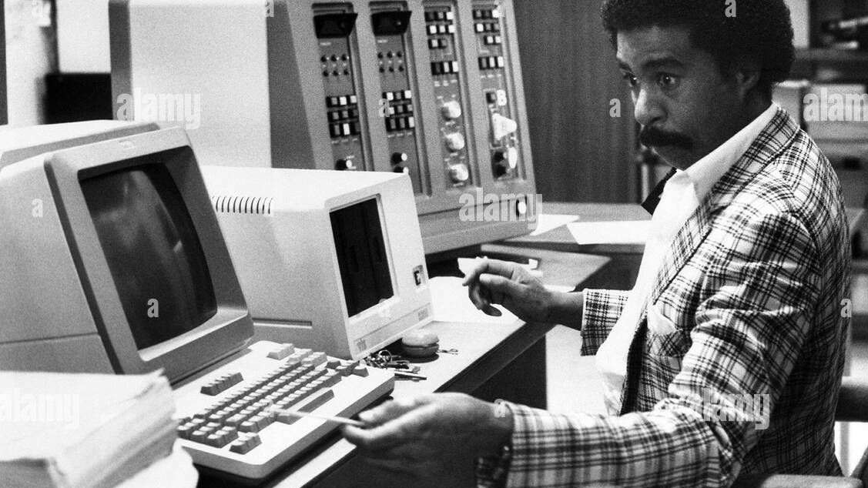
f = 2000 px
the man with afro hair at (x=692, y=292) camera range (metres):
2.324
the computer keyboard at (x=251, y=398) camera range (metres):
2.336
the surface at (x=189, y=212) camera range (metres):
2.578
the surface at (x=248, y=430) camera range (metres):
2.244
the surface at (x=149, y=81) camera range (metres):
3.201
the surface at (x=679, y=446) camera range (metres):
2.213
